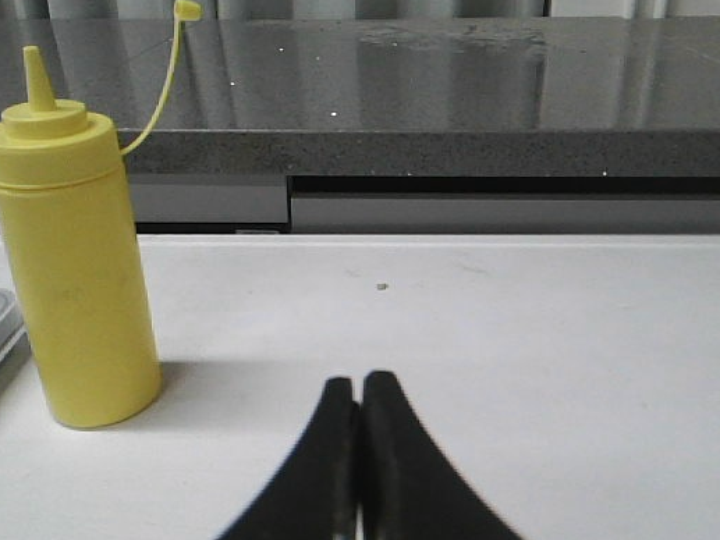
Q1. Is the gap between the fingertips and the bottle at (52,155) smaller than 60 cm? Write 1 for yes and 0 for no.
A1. 1

